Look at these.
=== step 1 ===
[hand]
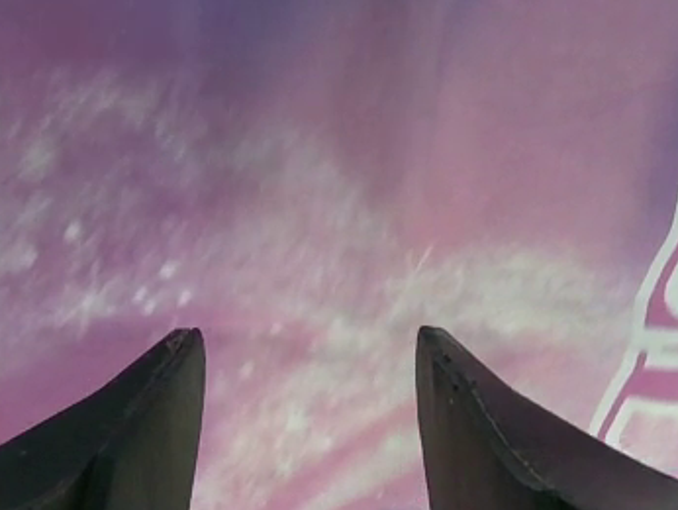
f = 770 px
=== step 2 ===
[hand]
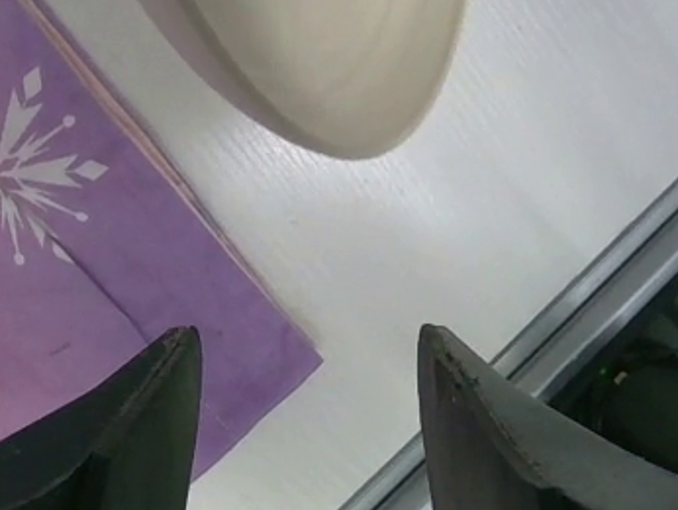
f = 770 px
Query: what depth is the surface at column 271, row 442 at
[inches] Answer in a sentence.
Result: The depth of the surface at column 271, row 442 is 12.7 inches.
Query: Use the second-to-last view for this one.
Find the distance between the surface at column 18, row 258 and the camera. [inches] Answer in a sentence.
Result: The surface at column 18, row 258 is at a depth of 6.7 inches.
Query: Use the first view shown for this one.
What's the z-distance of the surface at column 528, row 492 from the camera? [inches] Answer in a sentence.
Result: From the look of it, the surface at column 528, row 492 is 2.9 inches from the camera.
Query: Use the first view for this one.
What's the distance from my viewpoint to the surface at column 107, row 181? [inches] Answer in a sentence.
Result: The distance between the camera and the surface at column 107, row 181 comes out to 6.6 inches.
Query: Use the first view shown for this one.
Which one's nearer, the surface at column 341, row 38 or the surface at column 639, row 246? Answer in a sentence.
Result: Of the surface at column 341, row 38 and the surface at column 639, row 246, the camera is closer to the surface at column 341, row 38.
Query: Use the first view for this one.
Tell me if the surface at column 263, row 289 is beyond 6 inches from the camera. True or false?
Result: true
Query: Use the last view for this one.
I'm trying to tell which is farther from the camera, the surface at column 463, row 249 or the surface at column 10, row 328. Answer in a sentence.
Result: From the camera's viewpoint, the farther of the surface at column 463, row 249 and the surface at column 10, row 328 is the surface at column 463, row 249.
